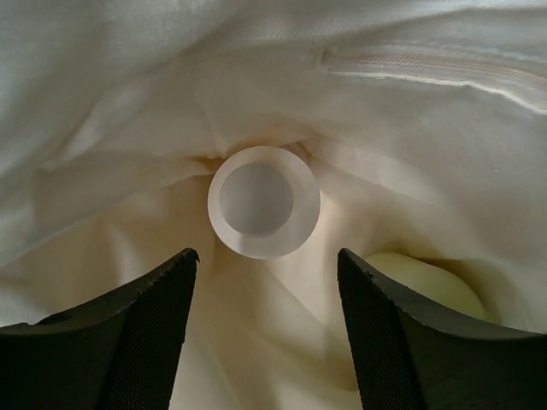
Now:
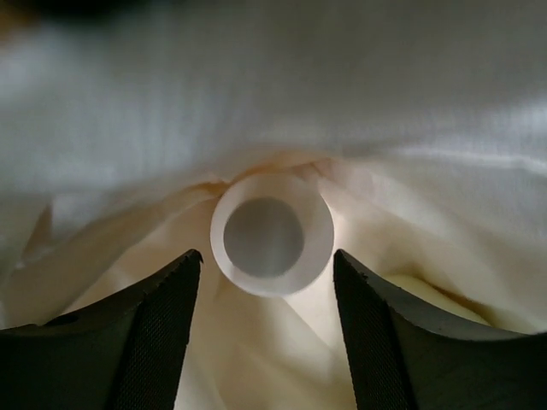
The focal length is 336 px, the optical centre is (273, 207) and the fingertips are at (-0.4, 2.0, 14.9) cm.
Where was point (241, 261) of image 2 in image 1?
[236, 223]
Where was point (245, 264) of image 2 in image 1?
[239, 225]
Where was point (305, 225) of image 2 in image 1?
[295, 193]
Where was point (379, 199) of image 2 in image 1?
[368, 173]
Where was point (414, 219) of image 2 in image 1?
[400, 191]
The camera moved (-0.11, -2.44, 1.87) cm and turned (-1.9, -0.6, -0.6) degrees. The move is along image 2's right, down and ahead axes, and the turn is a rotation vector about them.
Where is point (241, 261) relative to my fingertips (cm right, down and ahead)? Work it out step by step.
Match in image 1: (236, 223)
Lens distortion: small
With the camera's turn undone = (236, 223) rotated by (1.9, 0.6, 0.6) degrees = (239, 211)
Shift in y = 211 - 261 = -50 px
Pixels from centre = 211 - 207 = 4 px
Depth = (focal length × move down - pixels from centre × move ahead) / shift = (336 × (-2.44) - 4 × 1.87) / (-50) = (-819.84 - 7.48) / (-50) = -827.32 / (-50) = 16.5 cm
Right of the camera = (x - centre x) × depth / focal length = (241 - 273) × 16.5 / 336 = -1.6 cm
Down from the camera = (y - centre y) × depth / focal length = (261 - 207) × 16.5 / 336 = 2.7 cm
Offset = (right, down, depth) - fingertips = (-1.6, 2.7, 16.5) - (-0.4, 2.0, 14.9) = (-1.2, 0.7, 1.6) cm
Between the fingers? maybe
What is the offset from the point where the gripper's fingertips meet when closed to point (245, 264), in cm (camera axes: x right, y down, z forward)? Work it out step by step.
Match in image 1: (239, 225)
Lens distortion: small
With the camera's turn undone = (239, 225) rotated by (1.9, 0.6, 0.6) degrees = (242, 213)
Shift in y = 213 - 264 = -51 px
Pixels from centre = 213 - 207 = 6 px
Depth = (focal length × move down - pixels from centre × move ahead) / shift = (336 × (-2.44) - 6 × 1.87) / (-51) = (-819.84 - 11.22) / (-51) = -831.06 / (-51) = 16.3 cm
Right of the camera = (x - centre x) × depth / focal length = (245 - 273) × 16.3 / 336 = -1.4 cm
Down from the camera = (y - centre y) × depth / focal length = (264 - 207) × 16.3 / 336 = 2.8 cm
Offset = (right, down, depth) - fingertips = (-1.4, 2.8, 16.3) - (-0.4, 2.0, 14.9) = (-1.0, 0.8, 1.4) cm
Between the fingers? maybe
